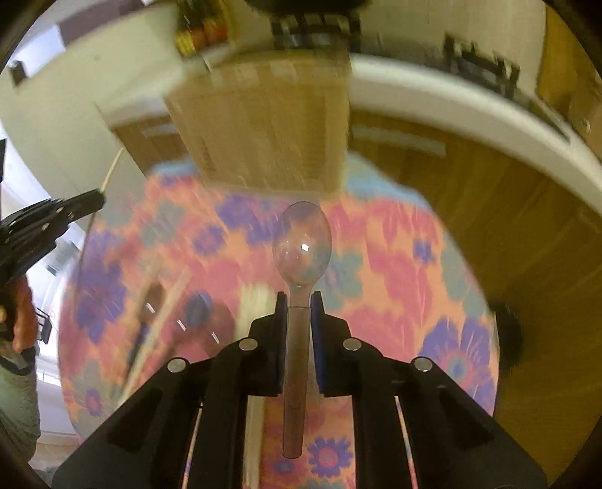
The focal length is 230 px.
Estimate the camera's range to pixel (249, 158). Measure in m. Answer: 0.229 m
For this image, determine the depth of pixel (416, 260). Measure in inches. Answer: 8.3 in
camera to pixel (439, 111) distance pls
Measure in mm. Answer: 222 mm
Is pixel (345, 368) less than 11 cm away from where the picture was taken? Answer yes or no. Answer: yes
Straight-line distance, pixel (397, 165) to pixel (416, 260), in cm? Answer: 19.7 cm
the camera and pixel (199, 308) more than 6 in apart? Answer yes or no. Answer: yes
